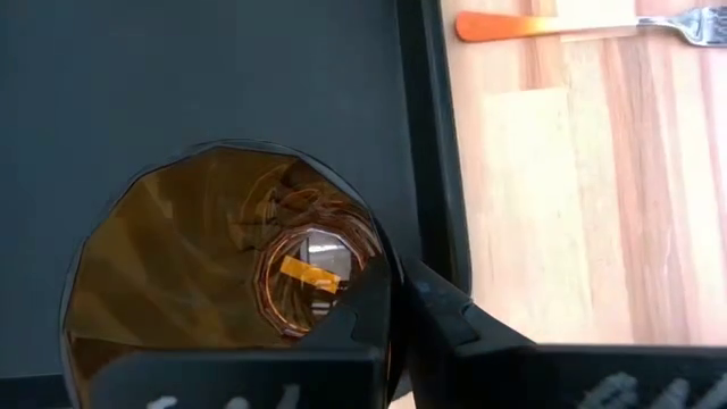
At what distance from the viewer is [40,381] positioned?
0.669 ft

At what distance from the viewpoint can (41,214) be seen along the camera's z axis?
218 mm

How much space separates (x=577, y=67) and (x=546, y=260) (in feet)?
0.358

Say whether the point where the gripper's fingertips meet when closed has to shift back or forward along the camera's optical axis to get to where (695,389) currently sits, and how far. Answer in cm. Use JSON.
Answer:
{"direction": "back", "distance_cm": 7.4}

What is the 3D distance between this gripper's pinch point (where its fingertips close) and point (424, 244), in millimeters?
93

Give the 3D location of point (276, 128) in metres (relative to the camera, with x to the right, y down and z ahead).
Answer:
(-0.049, -0.045, 0.212)

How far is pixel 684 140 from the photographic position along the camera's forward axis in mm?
195

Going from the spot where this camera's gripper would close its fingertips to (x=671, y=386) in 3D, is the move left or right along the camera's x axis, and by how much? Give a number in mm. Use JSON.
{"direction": "right", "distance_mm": 20}

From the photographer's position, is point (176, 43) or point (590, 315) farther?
point (176, 43)

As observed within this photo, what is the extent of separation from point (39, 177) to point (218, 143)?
11.5 centimetres

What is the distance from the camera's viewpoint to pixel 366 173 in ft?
0.673

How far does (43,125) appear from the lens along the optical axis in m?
0.226

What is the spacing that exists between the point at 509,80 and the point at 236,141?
15.9cm

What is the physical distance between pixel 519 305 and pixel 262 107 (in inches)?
7.09

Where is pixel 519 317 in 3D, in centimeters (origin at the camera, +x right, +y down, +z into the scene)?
(8.3, 5.8, 19.2)

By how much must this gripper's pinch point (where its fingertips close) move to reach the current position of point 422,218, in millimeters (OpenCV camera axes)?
(23, -12, 91)

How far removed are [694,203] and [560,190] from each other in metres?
0.069

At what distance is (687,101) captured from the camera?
0.647 feet

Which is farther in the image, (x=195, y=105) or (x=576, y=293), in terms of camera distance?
(x=195, y=105)

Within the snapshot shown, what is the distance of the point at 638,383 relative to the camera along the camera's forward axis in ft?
0.116

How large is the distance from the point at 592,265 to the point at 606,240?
0.050 feet

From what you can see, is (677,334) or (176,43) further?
(176,43)

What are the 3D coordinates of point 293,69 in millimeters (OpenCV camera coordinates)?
(-40, -80, 216)

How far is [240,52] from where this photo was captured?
220mm

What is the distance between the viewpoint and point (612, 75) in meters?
0.202
